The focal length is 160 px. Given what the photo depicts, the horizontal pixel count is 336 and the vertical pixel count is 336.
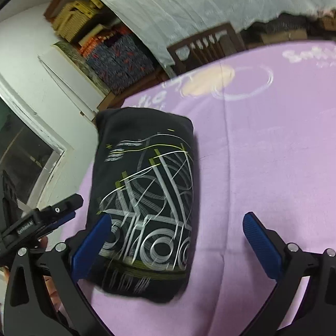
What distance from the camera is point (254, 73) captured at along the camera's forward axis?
251 mm

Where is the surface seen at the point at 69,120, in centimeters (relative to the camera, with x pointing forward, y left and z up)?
(102.7, 77.0, 36.6)

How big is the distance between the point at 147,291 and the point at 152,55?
1277mm

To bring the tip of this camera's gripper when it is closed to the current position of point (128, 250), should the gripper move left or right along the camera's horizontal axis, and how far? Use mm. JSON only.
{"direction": "left", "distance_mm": 41}

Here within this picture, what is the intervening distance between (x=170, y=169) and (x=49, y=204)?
111.5 cm

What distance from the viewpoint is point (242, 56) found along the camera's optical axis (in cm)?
32.0

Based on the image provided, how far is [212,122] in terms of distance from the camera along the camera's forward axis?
0.238 m

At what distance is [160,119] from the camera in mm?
190

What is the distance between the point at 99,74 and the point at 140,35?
0.628m

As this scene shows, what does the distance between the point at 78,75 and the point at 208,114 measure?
1.306 m

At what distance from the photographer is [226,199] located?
0.157 metres

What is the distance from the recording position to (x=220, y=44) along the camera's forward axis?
57.0cm

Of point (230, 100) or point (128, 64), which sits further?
point (128, 64)

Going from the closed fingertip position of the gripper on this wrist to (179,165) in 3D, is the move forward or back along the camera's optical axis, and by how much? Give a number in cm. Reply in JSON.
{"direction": "forward", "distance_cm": 3.4}

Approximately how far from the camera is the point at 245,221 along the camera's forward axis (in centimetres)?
9.9

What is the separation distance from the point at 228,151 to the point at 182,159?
0.065 m

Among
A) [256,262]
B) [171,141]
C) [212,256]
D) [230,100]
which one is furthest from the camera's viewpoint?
[230,100]

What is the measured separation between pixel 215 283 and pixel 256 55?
47.7 cm

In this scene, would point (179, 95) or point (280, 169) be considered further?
point (179, 95)

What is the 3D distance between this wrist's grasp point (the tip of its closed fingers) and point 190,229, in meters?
0.027

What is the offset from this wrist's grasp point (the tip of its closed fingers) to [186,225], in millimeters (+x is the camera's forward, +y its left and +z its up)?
(9, -8, -14)

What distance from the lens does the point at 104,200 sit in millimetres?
138

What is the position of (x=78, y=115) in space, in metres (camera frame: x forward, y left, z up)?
(1.088, 0.726, 0.423)

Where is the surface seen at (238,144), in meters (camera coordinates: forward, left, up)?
(0.185, -0.088, 0.030)

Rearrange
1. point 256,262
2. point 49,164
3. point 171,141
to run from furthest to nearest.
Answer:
point 49,164 → point 171,141 → point 256,262

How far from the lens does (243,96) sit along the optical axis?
22.9cm

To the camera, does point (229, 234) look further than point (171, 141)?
No
